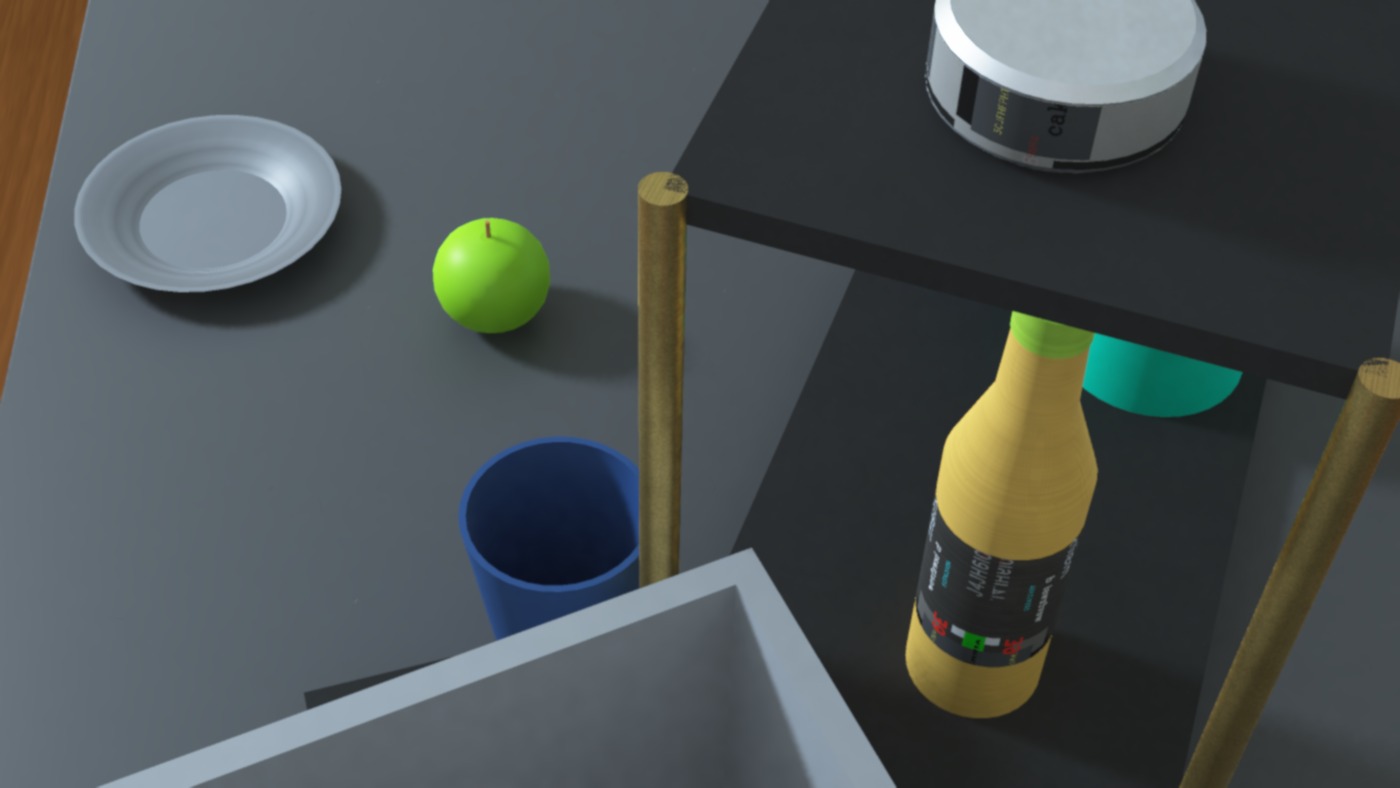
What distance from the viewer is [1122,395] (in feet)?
2.999

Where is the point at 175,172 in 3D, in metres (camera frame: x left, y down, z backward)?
(0.295, -0.125, -1.032)

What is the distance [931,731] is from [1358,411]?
0.317 m

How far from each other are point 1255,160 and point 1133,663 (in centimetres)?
30.7

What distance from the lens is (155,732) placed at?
799 mm

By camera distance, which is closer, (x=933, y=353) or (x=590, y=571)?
(x=590, y=571)

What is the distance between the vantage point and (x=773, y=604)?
64.5cm

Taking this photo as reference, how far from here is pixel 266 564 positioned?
0.860m

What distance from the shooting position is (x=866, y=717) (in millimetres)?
798

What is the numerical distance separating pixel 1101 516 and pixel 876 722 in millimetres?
163

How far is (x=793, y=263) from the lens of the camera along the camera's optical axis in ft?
3.291

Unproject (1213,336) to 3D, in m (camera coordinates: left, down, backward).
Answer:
(-0.149, -0.017, -0.532)

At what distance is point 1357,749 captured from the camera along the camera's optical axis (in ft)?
2.648

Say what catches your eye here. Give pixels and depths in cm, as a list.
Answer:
- cup [551, 530]: 81.5 cm
- can [1065, 77]: 55.2 cm

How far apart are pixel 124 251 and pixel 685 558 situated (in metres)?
0.357

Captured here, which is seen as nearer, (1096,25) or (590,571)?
(1096,25)

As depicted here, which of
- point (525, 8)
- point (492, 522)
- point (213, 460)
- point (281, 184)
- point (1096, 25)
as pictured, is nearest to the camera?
point (1096, 25)

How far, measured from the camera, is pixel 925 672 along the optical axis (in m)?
0.795
